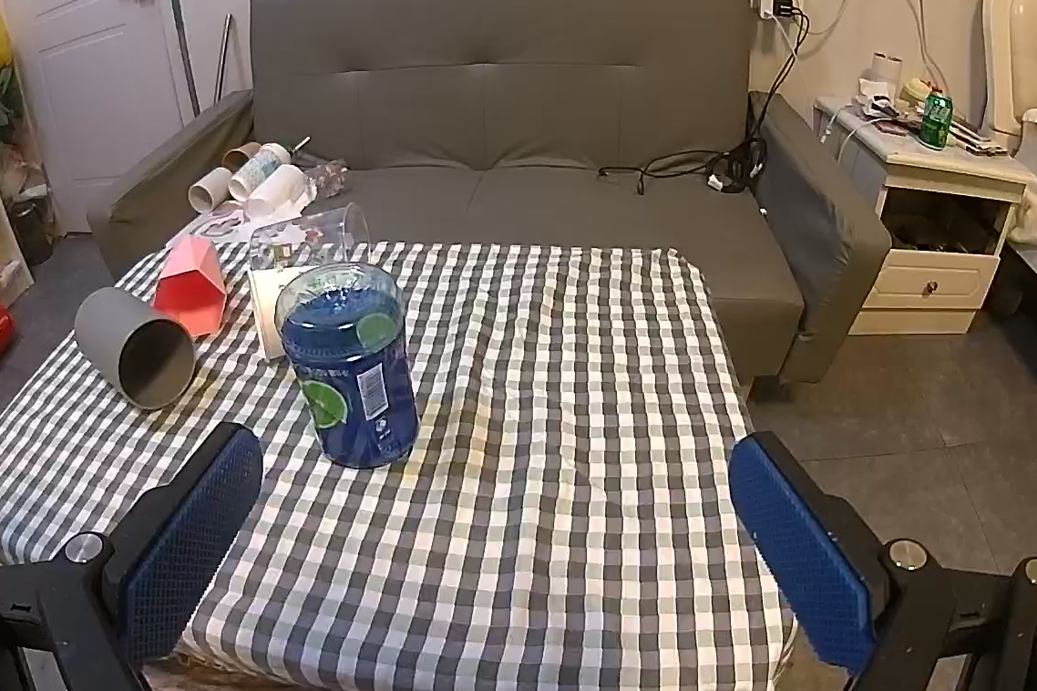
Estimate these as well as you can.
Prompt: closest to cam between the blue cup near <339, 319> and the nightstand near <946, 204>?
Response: the blue cup

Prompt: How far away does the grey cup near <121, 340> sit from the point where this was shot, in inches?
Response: ~13 inches

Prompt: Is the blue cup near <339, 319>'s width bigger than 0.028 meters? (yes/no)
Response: yes

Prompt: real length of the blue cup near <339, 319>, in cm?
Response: ~12 centimeters

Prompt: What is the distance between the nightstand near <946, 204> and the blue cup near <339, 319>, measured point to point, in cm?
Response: ~156 centimeters

